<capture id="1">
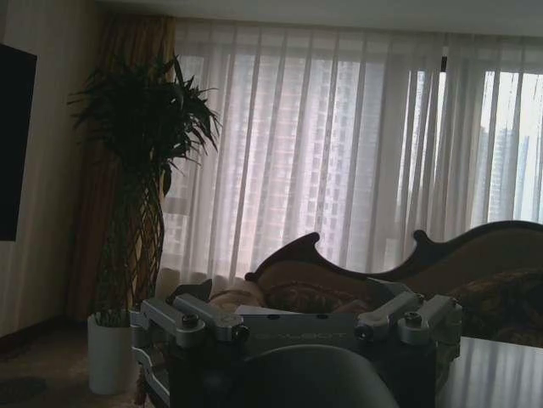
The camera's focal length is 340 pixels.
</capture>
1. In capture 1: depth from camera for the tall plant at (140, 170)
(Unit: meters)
1.73 m
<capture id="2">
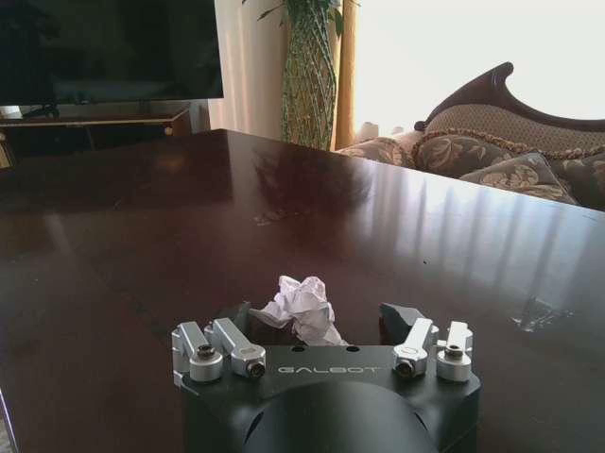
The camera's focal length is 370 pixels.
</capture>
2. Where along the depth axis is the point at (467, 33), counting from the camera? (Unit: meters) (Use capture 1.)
2.33 m
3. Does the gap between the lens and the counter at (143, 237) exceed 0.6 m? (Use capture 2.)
no
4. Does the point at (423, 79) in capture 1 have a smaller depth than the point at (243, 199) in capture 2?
no
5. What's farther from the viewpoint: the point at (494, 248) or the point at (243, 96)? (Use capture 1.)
the point at (243, 96)
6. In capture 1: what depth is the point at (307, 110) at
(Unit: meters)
2.41 m
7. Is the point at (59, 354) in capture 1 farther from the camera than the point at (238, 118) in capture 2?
no
